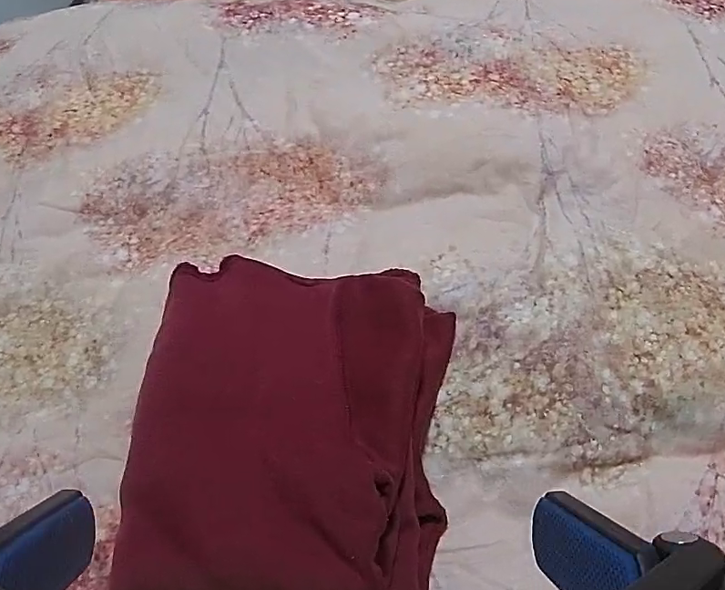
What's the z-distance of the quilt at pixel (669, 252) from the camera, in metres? I'd say 0.520 m.
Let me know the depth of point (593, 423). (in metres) It's about 0.454 m away.
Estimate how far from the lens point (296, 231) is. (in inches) 24.3 in from the camera.
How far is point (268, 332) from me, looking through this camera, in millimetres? Estimated at 503 mm.
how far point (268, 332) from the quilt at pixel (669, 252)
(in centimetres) They're about 33.0 cm apart.
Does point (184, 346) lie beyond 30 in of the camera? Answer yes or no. No.
